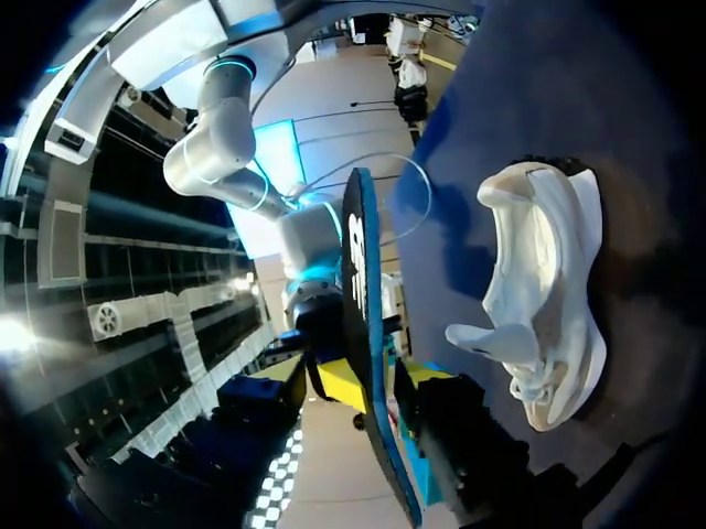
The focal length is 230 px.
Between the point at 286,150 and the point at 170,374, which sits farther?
the point at 170,374

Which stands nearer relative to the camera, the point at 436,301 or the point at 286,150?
the point at 436,301

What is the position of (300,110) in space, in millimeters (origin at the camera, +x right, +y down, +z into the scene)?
(-532, -1674, 1998)

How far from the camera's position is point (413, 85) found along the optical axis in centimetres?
162.0

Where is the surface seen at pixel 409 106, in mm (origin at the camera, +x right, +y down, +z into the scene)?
(566, -1584, 1802)

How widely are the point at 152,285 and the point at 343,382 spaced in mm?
4373

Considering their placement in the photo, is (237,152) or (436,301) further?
(436,301)

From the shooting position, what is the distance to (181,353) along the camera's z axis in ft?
10.387

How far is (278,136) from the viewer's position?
1356mm

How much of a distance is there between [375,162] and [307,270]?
81.86 inches

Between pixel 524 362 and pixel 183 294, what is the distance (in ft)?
15.526

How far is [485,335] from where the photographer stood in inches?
5.56

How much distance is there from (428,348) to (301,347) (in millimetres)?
677

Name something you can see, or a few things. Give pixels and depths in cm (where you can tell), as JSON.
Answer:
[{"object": "shoe", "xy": [546, 298], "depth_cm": 11.6}, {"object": "insole", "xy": [360, 276]}]

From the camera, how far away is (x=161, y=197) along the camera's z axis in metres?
3.067

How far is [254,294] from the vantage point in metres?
5.639

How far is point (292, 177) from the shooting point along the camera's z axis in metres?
1.594

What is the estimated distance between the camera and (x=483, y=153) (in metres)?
0.286
